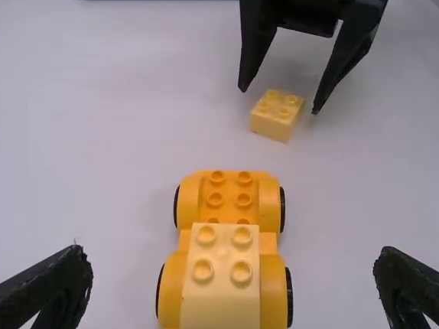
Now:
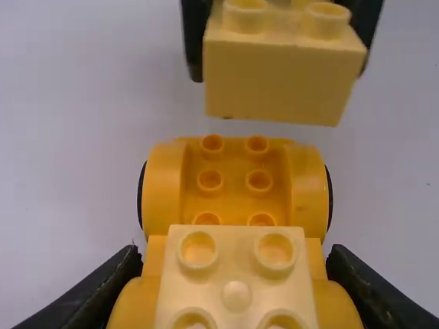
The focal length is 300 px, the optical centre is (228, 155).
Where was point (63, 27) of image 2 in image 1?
[123, 72]
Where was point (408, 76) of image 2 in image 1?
[372, 120]
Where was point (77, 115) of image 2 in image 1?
[135, 142]
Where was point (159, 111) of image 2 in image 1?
[189, 141]
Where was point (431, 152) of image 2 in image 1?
[372, 179]
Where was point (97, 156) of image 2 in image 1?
[148, 171]
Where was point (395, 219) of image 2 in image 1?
[334, 222]
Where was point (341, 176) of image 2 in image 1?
[305, 192]
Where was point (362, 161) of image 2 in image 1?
[321, 183]
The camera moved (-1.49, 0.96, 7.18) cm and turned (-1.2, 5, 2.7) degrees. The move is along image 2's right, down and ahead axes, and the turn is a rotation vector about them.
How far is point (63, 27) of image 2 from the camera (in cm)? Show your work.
Match in image 1: (123, 72)
Lens distortion: small
With the camera's turn undone = (123, 72) rotated by (1.2, -5, -2.7) degrees = (88, 68)
Parallax in y = 68 − 27 = 41 px
Pixels from centre = 68 − 155 = -87 px
Depth = (focal length × move down − pixels from centre × move ahead) / parallax = (300 × 0.96 − (-87) × 7.18) / 41 = (288 − (-624.66)) / 41 = 912.66 / 41 = 22.3 cm
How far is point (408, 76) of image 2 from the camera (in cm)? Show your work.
Match in image 1: (372, 120)
Lens distortion: small
With the camera's turn undone = (372, 120) rotated by (1.2, -5, -2.7) degrees = (340, 109)
Parallax in x = 340 − 408 = -68 px
Pixels from centre = 340 − 228 = 112 px
Depth = (focal length × move right − pixels from centre × move ahead) / parallax = (300 × (-1.49) − 112 × 7.18) / (-68) = (-447 − 804.16) / (-68) = -1251.16 / (-68) = 18.4 cm
